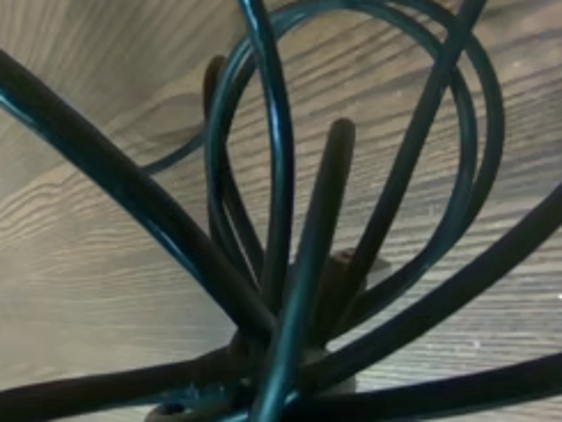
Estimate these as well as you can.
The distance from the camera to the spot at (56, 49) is 0.398 m.
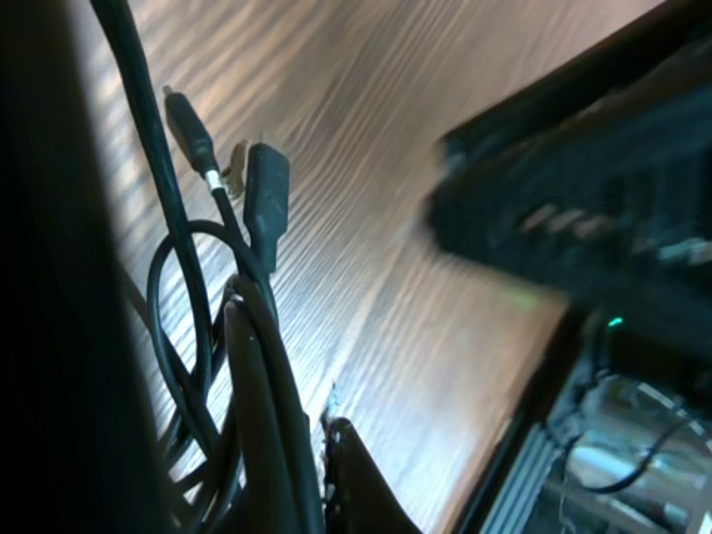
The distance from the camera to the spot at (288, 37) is 0.198 m.
